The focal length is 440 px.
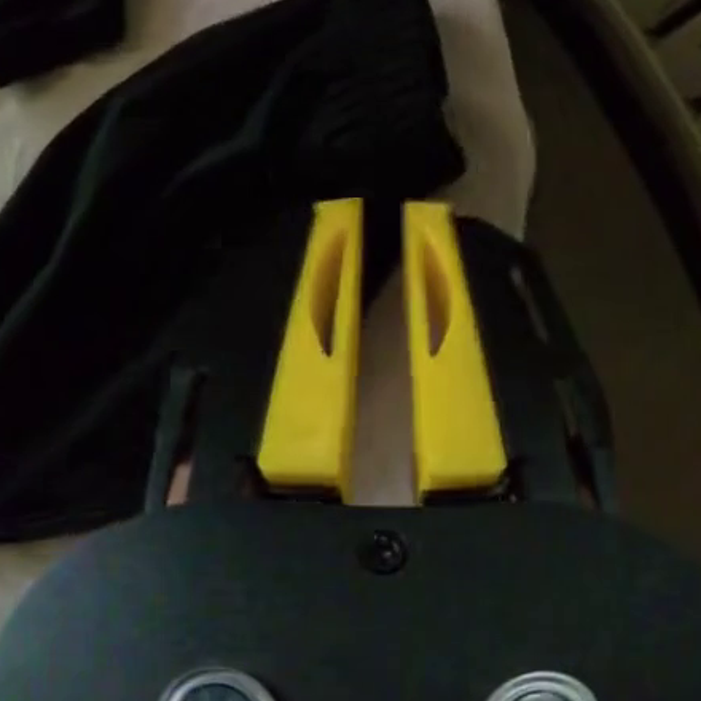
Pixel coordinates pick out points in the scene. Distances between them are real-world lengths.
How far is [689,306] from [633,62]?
65.4 cm

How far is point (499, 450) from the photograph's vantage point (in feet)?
0.224

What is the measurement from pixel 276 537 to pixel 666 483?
4.622 feet

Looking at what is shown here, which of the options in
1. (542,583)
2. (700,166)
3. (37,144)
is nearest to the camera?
(542,583)

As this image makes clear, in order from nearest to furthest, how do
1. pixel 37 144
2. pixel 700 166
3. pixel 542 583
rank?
pixel 542 583
pixel 37 144
pixel 700 166

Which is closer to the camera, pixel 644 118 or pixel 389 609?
pixel 389 609

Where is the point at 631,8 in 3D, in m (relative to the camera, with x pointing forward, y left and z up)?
(0.464, -0.453, 0.503)

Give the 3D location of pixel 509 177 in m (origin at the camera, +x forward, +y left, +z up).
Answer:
(0.180, -0.072, 0.074)

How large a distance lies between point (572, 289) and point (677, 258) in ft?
0.955

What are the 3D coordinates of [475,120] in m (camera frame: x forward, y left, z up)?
(0.173, -0.056, 0.099)

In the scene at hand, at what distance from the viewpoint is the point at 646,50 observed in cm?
49.8

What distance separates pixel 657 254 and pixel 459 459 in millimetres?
1119

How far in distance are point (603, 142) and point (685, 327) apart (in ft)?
1.707

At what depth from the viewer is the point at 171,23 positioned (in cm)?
17.3

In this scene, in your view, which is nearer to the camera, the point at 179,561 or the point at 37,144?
the point at 179,561

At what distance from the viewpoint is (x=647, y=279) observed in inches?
36.34

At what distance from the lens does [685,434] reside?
3.383ft

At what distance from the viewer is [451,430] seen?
7.1 cm

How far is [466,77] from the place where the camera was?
16.7 centimetres

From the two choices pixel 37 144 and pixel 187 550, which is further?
pixel 37 144

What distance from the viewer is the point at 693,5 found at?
35.0cm

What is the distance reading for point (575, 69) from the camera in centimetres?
76.8

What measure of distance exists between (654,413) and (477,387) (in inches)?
48.47
